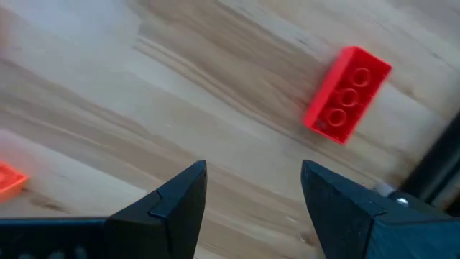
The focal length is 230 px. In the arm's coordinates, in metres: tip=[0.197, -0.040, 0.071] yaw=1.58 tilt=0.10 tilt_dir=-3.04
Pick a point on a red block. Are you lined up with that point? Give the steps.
Red block: pixel (346, 94)
Going straight down, the gripper lands at: (248, 126)
Offset right in the image ≈ 0.069 m
Offset up in the image ≈ 0.027 m
Image right, in the arm's axes = (cos(yaw), sin(yaw)) = (cos(1.58), sin(1.58)) = (-0.009, 1.000)
Image up, in the arm's axes = (-sin(yaw), cos(yaw)) = (-1.000, -0.009)
Move = offset right × image right + offset up × image up = 0.069 × (-0.009, 1.000) + 0.027 × (-1.000, -0.009) = (-0.028, 0.069) m
Goal = tip + move = (0.197, -0.040) + (-0.028, 0.069) = (0.169, 0.029) m
Distance to move = √((-0.028)² + 0.069²) = 0.074 m
Lined up (within 0.02 m)? 0.074 ≥ 0.02, so no
